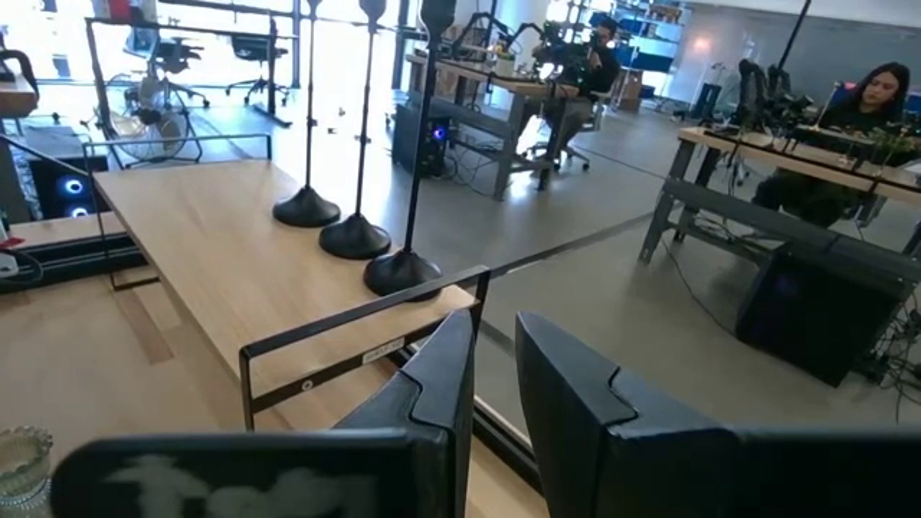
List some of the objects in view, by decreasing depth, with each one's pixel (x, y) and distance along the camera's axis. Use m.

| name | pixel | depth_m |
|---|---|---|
| black office chair | [245, 48] | 4.197 |
| black computer tower | [406, 118] | 3.635 |
| black office chair | [170, 55] | 3.518 |
| black metal frame | [100, 82] | 3.278 |
| wooden desk | [475, 72] | 3.137 |
| black computer tower | [818, 311] | 2.031 |
| wooden desk | [900, 184] | 2.018 |
| black computer tower | [61, 192] | 1.791 |
| black plunger | [305, 209] | 0.472 |
| wooden desk | [82, 361] | 0.457 |
| black plunger | [353, 238] | 0.433 |
| wooden desk | [212, 239] | 0.416 |
| black plunger | [402, 269] | 0.386 |

